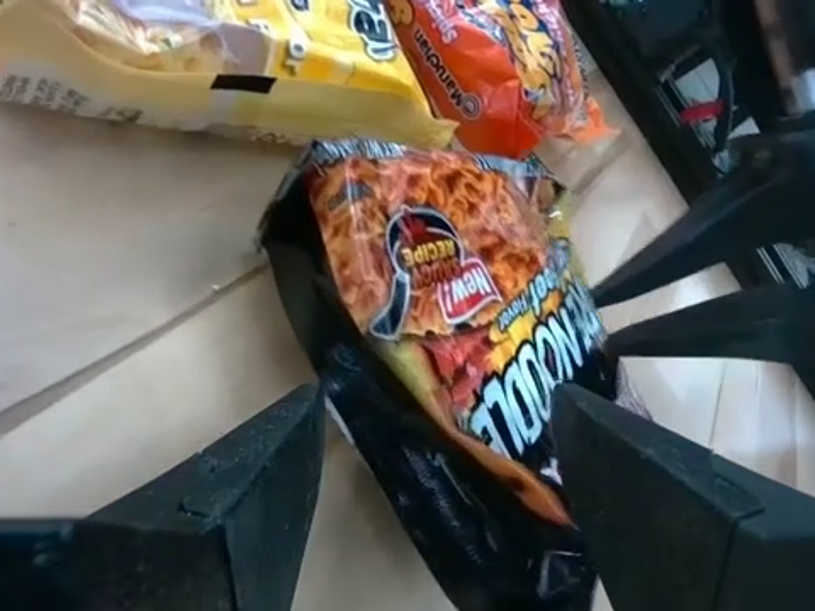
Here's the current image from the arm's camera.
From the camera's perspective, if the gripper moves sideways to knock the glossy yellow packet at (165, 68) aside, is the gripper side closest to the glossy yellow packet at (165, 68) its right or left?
left
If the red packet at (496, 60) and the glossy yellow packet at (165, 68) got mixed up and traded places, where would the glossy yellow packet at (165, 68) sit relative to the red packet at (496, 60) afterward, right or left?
right
